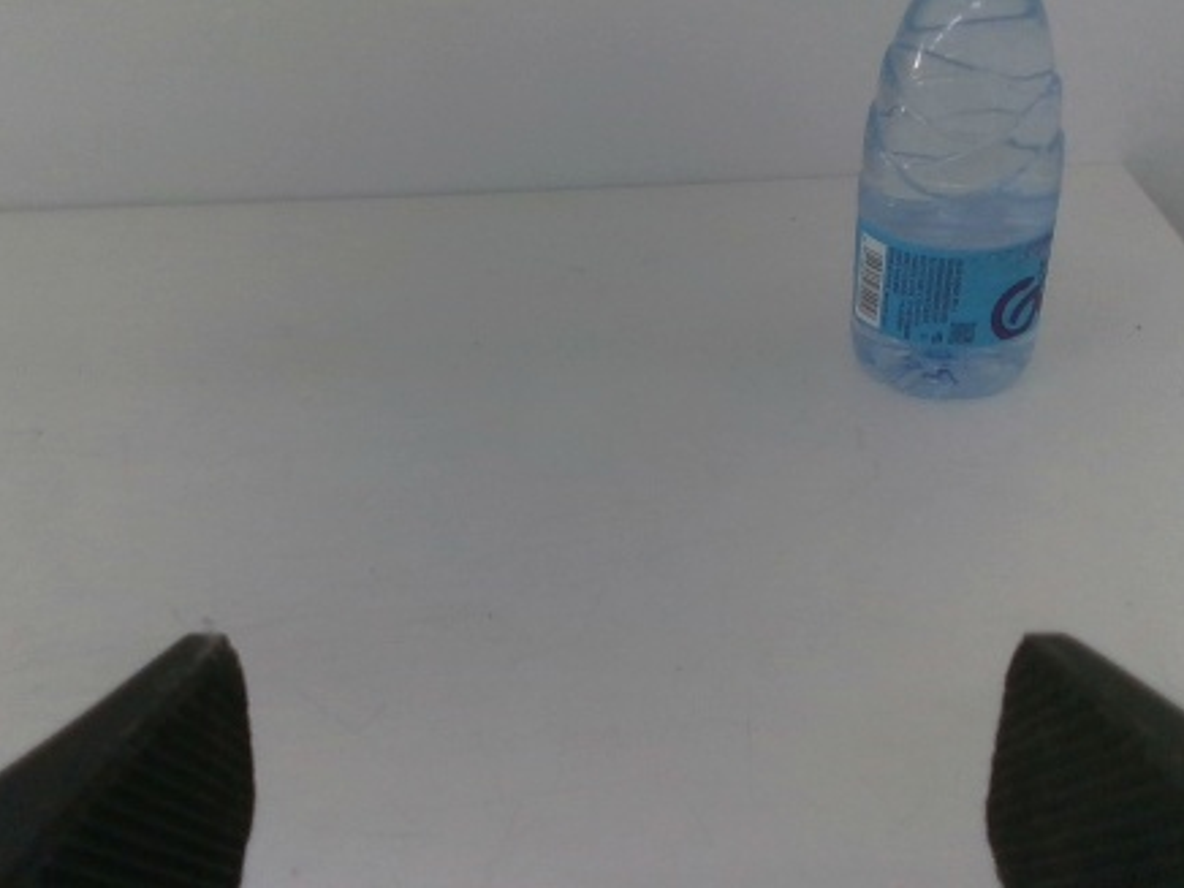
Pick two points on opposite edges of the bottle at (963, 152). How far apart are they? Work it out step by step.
True span ≈ 6.2 cm
Edge pixels: (864, 144), (1059, 160)
Span in pixels = √((1059 − 864)² + (160 − 144)²) = 196 px
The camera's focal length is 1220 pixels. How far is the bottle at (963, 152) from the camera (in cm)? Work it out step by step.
Depth = focal length × true span / span in pixels = 1220 × 6.2 / 196 = 38.6 cm
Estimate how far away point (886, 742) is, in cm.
30.9
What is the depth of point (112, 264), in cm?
59.3
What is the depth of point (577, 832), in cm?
29.2
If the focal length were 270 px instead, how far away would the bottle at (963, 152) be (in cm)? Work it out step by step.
Depth = focal length × true span / span in pixels = 270 × 6.2 / 196 = 8.5 cm
